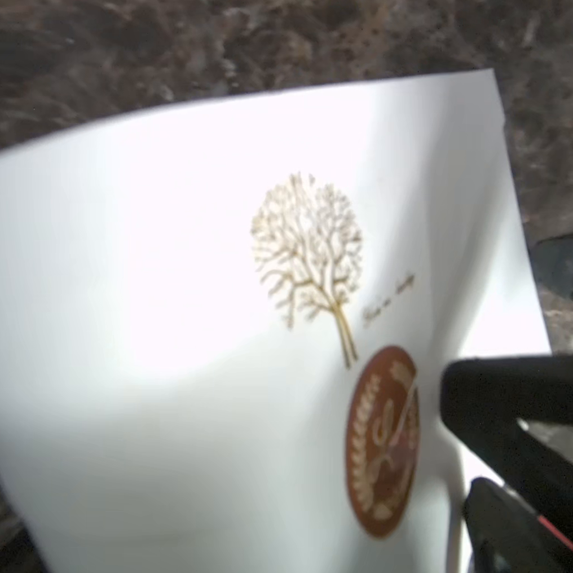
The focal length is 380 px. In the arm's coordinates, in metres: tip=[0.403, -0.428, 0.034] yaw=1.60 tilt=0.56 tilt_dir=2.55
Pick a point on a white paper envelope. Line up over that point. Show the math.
White paper envelope: pixel (317, 201)
Going straight down, the gripper lands at: (259, 467)
Error right in the image ~ 0.001 m
Error up in the image ~ 0.065 m
Image right, in the arm's axes = (cos(yaw), sin(yaw)) = (cos(1.60), sin(1.60)) = (-0.029, 1.000)
Image up, in the arm's axes = (-sin(yaw), cos(yaw)) = (-1.000, -0.029)
Move = error right * image right + error up * image up = 0.001 * (-0.029, 1.000) + 0.065 * (-1.000, -0.029) = (-0.065, -0.001) m
New position = tip + move = (0.403, -0.428) + (-0.065, -0.001) = (0.338, -0.429) m
Length of the move = sqrt((-0.065)**2 + (-0.001)**2) = 0.065 m
Lined up already (within 0.02 m)? 0.065 >= 0.02, so no
